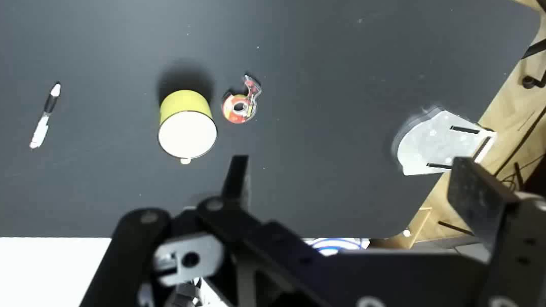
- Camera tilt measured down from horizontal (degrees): 48
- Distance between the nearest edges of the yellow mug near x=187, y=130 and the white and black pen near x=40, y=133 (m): 0.152
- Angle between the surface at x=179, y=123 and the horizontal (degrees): 5
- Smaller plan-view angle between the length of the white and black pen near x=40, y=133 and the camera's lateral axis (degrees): 58
